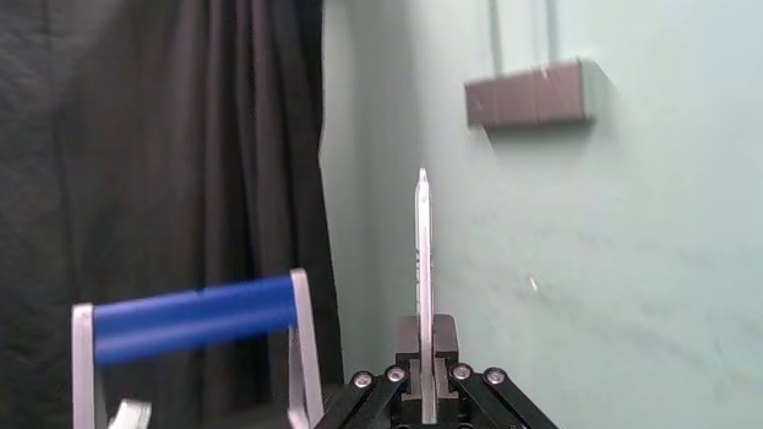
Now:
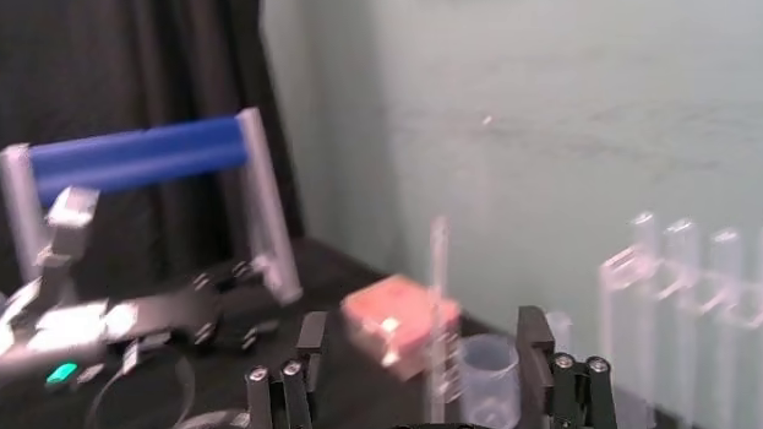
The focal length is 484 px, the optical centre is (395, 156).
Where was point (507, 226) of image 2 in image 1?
[551, 399]
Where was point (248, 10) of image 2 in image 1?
[308, 151]
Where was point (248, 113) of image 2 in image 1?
[296, 274]
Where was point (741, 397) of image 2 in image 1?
out of view
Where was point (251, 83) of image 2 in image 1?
[304, 220]
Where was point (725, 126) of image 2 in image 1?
out of view
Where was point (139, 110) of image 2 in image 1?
[197, 230]
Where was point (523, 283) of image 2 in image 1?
out of view
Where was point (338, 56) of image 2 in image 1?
[389, 190]
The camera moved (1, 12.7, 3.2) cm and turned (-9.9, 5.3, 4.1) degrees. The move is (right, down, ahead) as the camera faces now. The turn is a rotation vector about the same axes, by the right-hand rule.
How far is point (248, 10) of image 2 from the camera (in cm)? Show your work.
Match in image 1: (308, 151)
Lens distortion: small
Without the rotation = (308, 151) rotated by (9.9, -5.3, -4.1) degrees = (256, 74)
Parallax in y = 74 - 10 = 64 px
Pixels from centre = 74 - 156 = -82 px
Depth = (focal length * move down - pixels from centre * move ahead) / parallax = (484 * 12.7 - (-82) * 3.2) / 64 = (6146.8 - (-262.4)) / 64 = 6409.2 / 64 = 100.1 cm
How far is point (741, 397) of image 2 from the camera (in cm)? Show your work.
Match in image 1: out of view, so can't triangulate
Estimated depth ~ 57.6 cm
